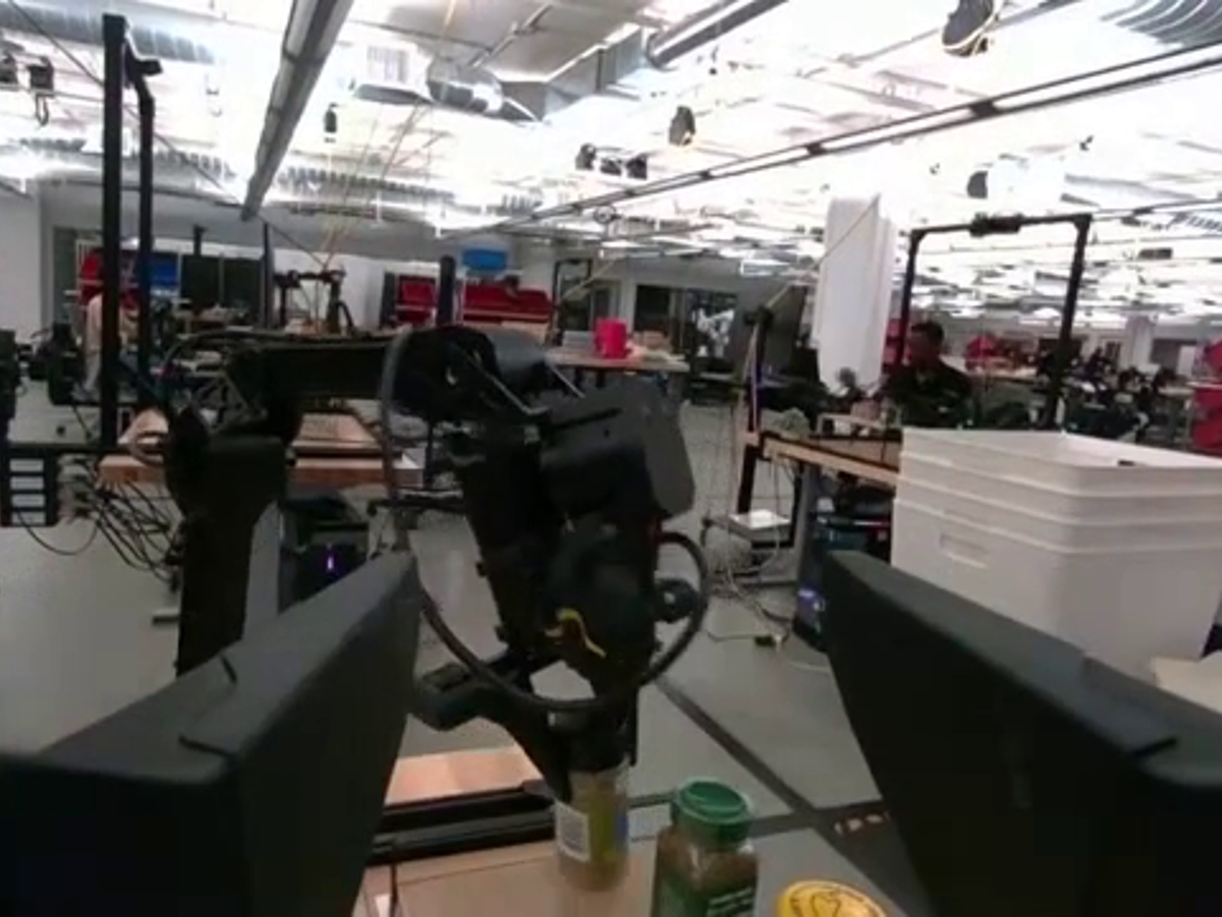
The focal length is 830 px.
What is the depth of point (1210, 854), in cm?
5.1
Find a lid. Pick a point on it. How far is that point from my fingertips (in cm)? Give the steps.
Where the fingertips would meet: pixel (621, 593), depth ≈ 10.9 cm
Lid: pixel (711, 813), depth ≈ 44.1 cm
Ahead = object depth - fingertip depth = 44.1 - 10.9 = 33.2 cm
Right of the fingertips ≈ 8.1 cm
Down from the fingertips ≈ 17.5 cm
Straight-line distance = √(ahead² + right² + down²) = √(33.2² + 8.1² + 17.5²) = 38.4 cm
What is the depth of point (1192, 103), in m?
4.63
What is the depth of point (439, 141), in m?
5.55
